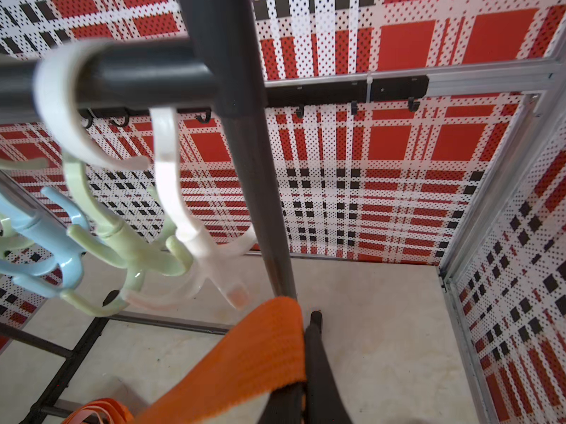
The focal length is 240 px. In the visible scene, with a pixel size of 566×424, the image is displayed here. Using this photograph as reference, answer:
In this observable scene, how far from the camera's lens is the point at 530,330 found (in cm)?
36.1

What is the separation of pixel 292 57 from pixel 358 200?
0.316 meters

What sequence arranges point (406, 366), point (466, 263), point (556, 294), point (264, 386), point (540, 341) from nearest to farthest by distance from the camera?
point (264, 386) < point (556, 294) < point (540, 341) < point (406, 366) < point (466, 263)

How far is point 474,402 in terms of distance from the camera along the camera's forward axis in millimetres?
423

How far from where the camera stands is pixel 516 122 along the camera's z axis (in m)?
0.350

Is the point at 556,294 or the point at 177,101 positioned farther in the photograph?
the point at 556,294

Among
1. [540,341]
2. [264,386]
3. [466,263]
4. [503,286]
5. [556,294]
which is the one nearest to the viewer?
[264,386]

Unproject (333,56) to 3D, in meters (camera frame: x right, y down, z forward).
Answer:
(0.076, -0.214, 0.345)

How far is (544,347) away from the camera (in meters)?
0.334

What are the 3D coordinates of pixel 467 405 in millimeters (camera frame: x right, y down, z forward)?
(341, 333, 422)

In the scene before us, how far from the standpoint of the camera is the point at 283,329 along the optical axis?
0.086m

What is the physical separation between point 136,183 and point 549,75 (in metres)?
0.821

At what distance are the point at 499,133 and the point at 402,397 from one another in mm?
478

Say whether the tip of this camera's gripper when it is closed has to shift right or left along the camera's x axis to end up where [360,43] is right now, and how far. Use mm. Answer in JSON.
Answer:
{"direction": "right", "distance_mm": 104}

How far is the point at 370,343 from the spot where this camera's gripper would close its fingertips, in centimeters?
51.3

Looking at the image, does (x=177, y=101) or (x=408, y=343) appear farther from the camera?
(x=408, y=343)

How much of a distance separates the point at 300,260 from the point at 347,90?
0.463 m

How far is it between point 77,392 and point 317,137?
740 mm

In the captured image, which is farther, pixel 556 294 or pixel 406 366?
pixel 406 366

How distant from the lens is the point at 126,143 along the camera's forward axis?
0.549m

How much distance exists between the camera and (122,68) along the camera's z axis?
7.4 centimetres

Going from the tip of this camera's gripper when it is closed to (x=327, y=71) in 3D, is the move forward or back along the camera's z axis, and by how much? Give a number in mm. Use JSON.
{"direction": "forward", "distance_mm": 265}

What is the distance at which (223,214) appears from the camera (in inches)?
27.01

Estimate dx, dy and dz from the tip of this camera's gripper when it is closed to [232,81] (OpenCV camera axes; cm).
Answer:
(-2.1, -8.5, -2.6)

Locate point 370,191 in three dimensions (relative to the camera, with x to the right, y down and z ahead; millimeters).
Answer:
(196, -42, 520)

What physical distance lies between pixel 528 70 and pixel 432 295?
1.494 feet

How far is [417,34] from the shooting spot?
0.306 metres
